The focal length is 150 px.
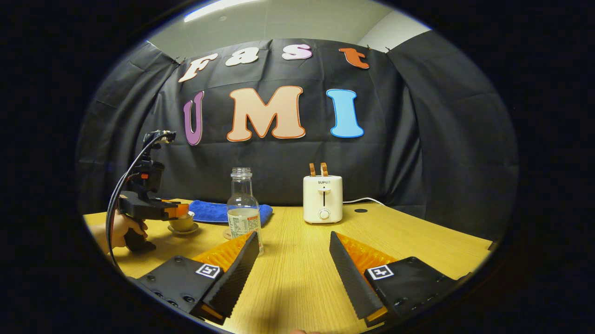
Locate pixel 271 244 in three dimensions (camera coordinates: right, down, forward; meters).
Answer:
(-0.066, 0.204, 0.313)

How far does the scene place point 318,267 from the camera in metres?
0.21

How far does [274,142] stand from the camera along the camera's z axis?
0.66 m

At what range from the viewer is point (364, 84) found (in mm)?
643

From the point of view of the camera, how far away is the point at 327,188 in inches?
17.07

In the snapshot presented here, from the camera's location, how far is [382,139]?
63.0cm

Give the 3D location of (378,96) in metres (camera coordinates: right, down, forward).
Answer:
(0.447, -0.473, 0.634)

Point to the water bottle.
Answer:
(243, 208)

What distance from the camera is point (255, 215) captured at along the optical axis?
0.25 metres

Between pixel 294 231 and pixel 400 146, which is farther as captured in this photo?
pixel 400 146

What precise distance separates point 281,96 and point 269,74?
20.5cm

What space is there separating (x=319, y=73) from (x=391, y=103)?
0.44 metres

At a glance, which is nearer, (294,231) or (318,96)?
(294,231)

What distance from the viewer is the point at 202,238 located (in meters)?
0.29

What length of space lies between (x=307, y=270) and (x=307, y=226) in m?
0.24

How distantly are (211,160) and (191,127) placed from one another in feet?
0.87

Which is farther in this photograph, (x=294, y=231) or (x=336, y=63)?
(x=336, y=63)

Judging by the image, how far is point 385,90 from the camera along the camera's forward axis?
2.037 feet
